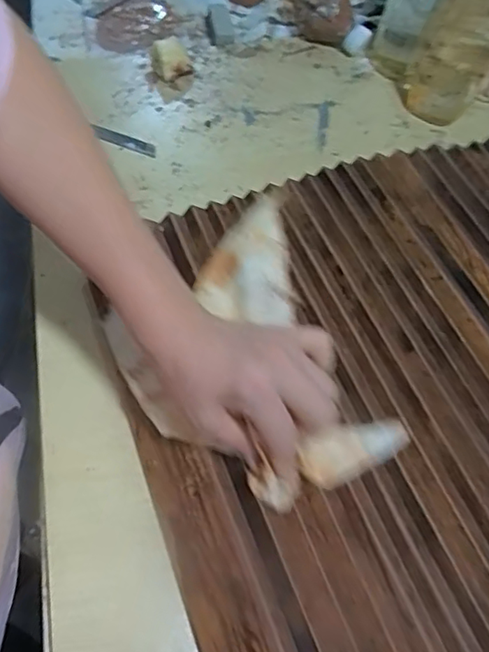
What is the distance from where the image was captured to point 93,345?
48.0 centimetres

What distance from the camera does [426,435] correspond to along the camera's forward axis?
1.350 ft

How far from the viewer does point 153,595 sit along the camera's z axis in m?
0.386

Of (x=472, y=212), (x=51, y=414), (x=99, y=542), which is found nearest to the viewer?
(x=99, y=542)

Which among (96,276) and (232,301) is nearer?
(96,276)

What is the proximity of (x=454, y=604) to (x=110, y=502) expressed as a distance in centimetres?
23.7

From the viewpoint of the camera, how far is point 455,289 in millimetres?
483

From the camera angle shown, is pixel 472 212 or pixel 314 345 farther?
pixel 472 212

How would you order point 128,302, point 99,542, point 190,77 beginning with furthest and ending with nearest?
point 190,77, point 99,542, point 128,302

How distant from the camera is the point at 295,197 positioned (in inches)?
20.25

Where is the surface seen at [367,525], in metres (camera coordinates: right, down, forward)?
(0.076, 0.128, 0.373)

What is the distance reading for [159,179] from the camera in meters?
0.591

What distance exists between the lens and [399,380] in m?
0.432

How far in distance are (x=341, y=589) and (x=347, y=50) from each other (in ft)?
2.051

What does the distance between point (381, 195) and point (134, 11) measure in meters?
0.487

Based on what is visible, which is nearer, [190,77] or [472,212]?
[472,212]

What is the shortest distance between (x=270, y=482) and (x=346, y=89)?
51.2 cm

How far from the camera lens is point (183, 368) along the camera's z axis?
346mm

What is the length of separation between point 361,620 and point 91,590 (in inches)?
7.08

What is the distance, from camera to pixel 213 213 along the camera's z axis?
0.504m

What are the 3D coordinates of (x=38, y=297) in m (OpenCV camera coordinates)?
(-0.194, -0.027, 0.503)

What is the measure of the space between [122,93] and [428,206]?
0.385m

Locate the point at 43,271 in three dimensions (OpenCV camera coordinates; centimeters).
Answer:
(-19.3, -5.2, 51.4)
